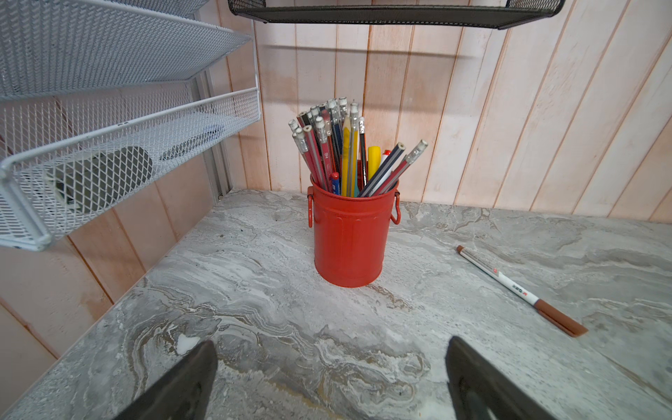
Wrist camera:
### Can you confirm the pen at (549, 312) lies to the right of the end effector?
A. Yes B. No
A. Yes

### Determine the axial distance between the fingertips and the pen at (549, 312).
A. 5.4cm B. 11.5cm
B. 11.5cm

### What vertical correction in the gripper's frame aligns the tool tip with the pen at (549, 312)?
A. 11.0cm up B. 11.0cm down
B. 11.0cm down

